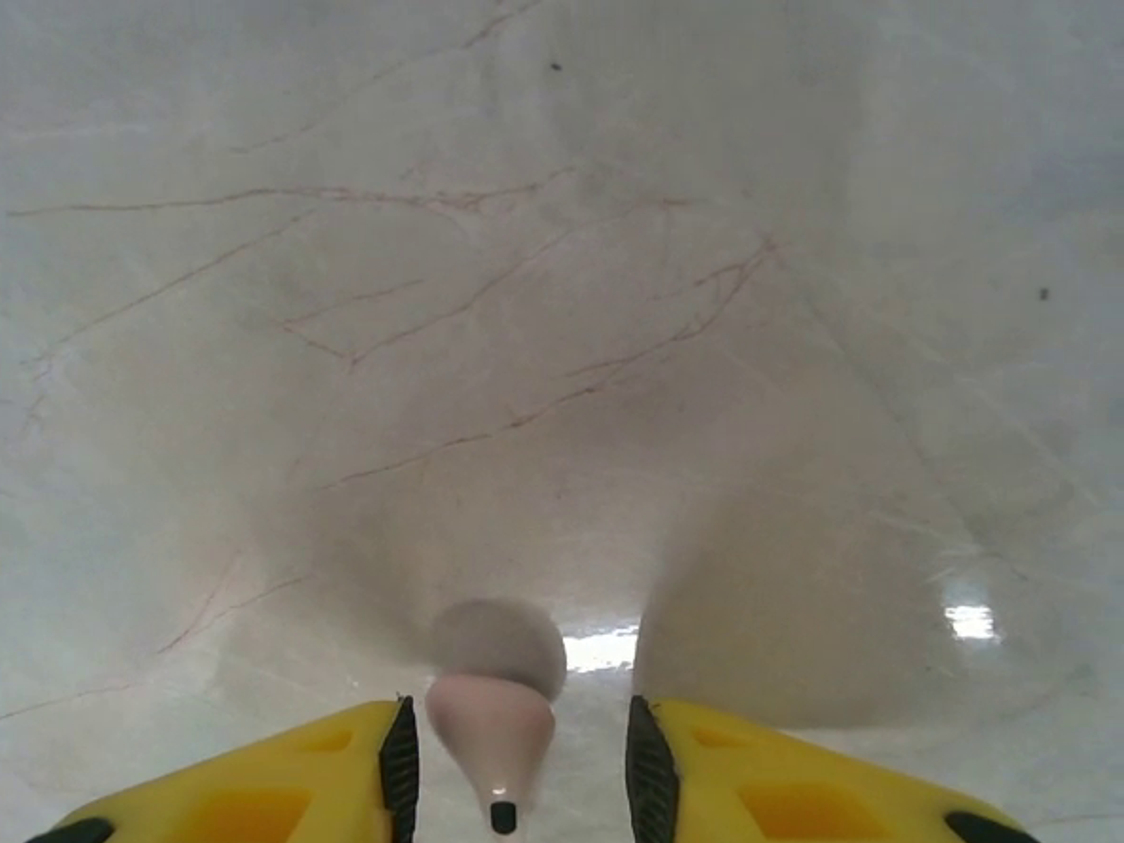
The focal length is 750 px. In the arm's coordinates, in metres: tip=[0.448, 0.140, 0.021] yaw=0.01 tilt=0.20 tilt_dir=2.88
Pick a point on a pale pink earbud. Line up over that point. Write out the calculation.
Pale pink earbud: at (491, 728)
Where the gripper would land: (522, 729)
Error right in the picture ~ -0.004 m
Error up in the picture ~ 0.000 m
Picture right, in the arm's axes = (cos(yaw), sin(yaw)) = (cos(0.01), sin(0.01)) = (1.000, 0.010)
Picture up, in the arm's axes = (-sin(yaw), cos(yaw)) = (-0.010, 1.000)
Move = error right * picture right + error up * picture up = -0.004 * (1.000, 0.010) + 0.000 * (-0.010, 1.000) = (-0.004, 0.000) m
Goal = tip + move = (0.448, 0.140) + (-0.004, 0.000) = (0.444, 0.140) m
Distance to move = sqrt((-0.004)**2 + 0.000**2) = 0.004 m
Lined up before the move (within 0.02 m)? 0.004 < 0.02, so yes
